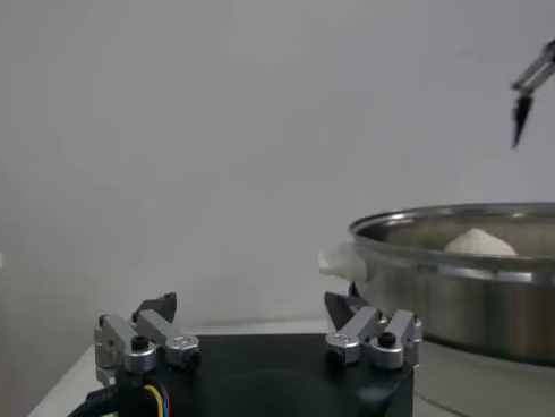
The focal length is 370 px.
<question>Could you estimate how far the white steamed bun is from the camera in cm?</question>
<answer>about 41.3 centimeters</answer>
